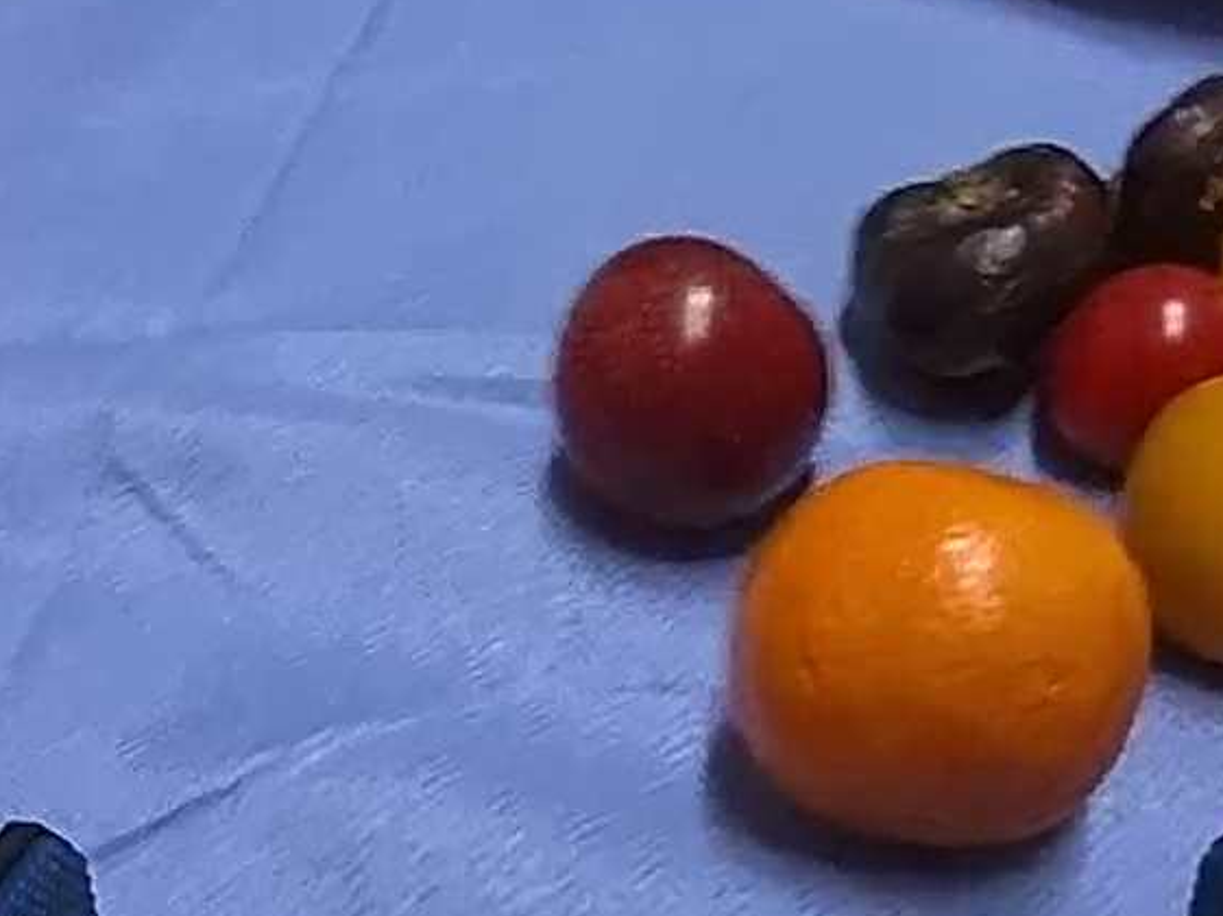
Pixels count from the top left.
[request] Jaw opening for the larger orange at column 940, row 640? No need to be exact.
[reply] 4 cm
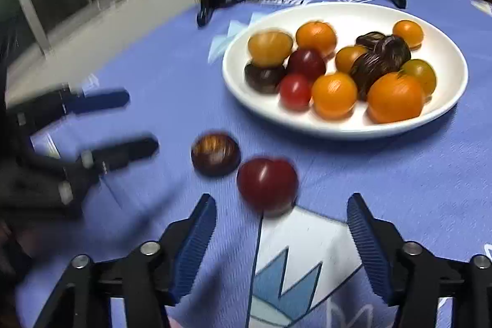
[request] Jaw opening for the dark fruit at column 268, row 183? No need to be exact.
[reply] 4 cm
